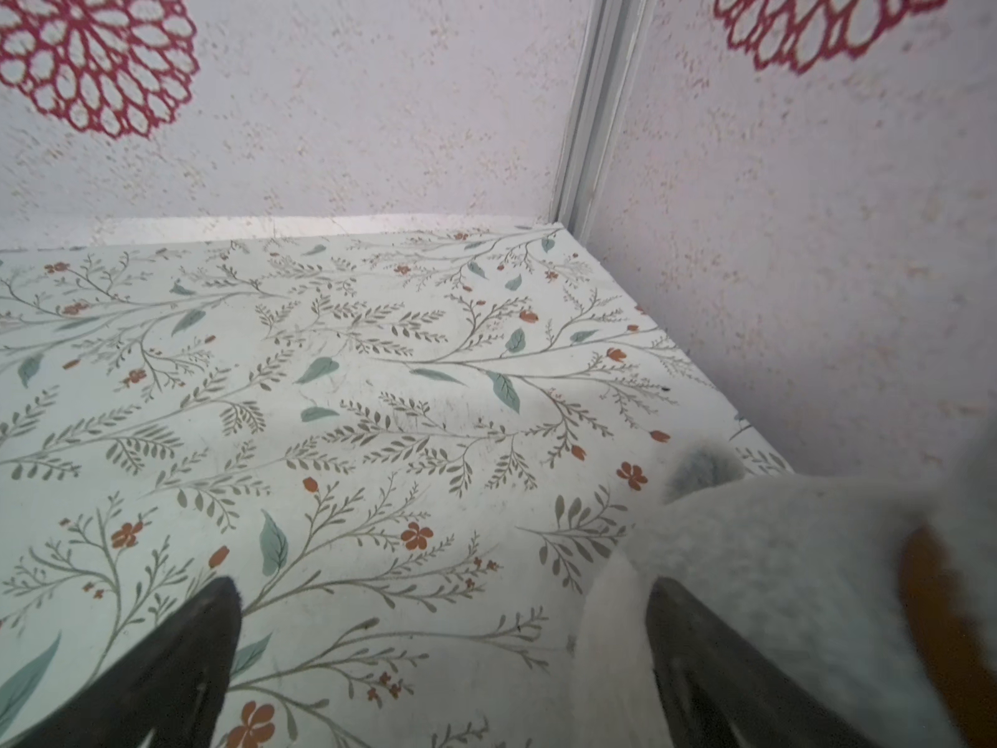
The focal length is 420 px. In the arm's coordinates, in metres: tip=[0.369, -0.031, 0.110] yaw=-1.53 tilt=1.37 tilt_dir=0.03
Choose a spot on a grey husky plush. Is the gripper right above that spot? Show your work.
Grey husky plush: at (822, 583)
Where the gripper would land: (438, 731)
Offset right in the picture ≈ 0.078 m
Offset up in the picture ≈ -0.001 m
Picture right, in the arm's axes = (cos(yaw), sin(yaw)) = (cos(-1.53), sin(-1.53)) = (0.041, -0.999)
Picture up, in the arm's axes = (-sin(yaw), cos(yaw)) = (0.999, 0.041)
Move = offset right · picture right + offset up · picture up = 0.078 · (0.041, -0.999) + (-0.001) · (0.999, 0.041) = (0.002, -0.078) m
Goal = tip + move = (0.369, -0.031) + (0.002, -0.078) = (0.371, -0.109) m
Distance to move = √(0.002² + (-0.078)²) = 0.078 m
Lined up (within 0.02 m)? 0.078 ≥ 0.02, so no
